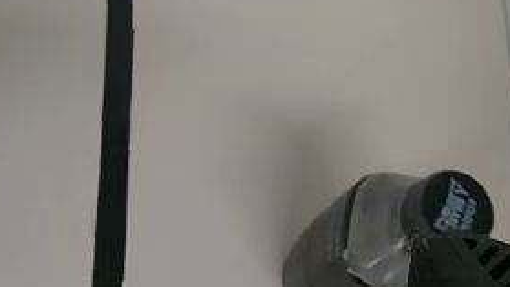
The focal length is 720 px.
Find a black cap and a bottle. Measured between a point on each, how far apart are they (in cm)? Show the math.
Black cap: at (452, 203), depth: about 32.8 cm
Bottle: at (346, 271), depth: about 36.7 cm
Offset in the image plane: about 5.4 cm
Depth offset = 36.7 - 32.8 = 3.9 cm
Straight-line distance = sqrt(offset in the image plane^2 + depth offset^2) = sqrt(5.4^2 + 3.9^2) = 6.7 cm
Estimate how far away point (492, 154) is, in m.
0.541
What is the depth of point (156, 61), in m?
0.498
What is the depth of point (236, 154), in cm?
49.1
